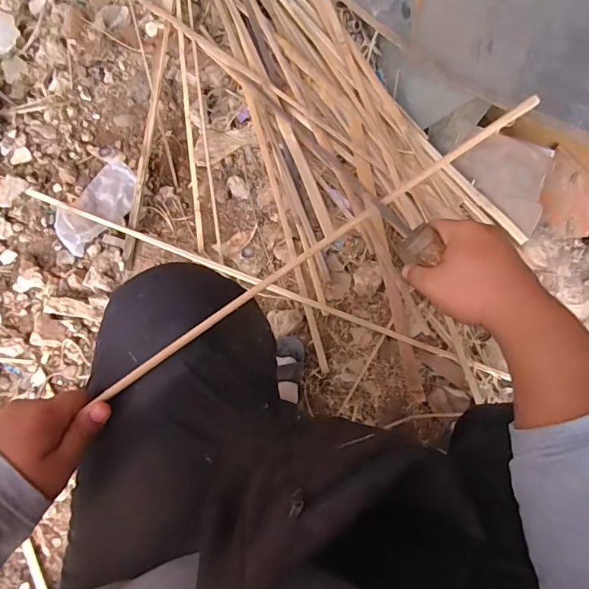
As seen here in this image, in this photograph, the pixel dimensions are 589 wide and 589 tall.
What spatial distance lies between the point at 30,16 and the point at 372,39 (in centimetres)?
84.6

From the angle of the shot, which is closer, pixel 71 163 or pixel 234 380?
pixel 234 380

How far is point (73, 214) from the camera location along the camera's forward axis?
87.5 centimetres

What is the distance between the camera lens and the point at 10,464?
333 millimetres

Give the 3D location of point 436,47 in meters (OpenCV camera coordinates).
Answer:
(0.241, -0.420, 0.744)

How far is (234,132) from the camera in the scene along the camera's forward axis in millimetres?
927

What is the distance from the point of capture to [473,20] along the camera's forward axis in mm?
660

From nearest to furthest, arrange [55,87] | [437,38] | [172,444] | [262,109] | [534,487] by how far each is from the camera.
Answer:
[534,487] < [172,444] < [437,38] < [262,109] < [55,87]

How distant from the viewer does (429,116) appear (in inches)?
33.26

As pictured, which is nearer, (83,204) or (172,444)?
(172,444)

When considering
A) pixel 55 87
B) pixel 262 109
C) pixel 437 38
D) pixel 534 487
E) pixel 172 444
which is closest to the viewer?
pixel 534 487

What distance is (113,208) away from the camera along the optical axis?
0.902 meters

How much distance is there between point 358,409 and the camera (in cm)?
76.7

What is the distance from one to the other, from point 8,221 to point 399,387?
2.800 feet

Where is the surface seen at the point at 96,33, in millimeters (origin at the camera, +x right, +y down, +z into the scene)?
(-467, -613, 1030)

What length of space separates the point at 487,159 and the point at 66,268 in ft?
2.682

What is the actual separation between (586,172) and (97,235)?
890 mm

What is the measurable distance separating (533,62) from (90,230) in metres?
0.811

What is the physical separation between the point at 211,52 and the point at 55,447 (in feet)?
2.945

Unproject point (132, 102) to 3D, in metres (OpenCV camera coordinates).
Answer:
(-0.376, -0.445, 1.013)

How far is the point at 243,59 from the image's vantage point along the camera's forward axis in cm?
92.8

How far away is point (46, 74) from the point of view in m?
1.033

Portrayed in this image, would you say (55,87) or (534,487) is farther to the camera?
(55,87)
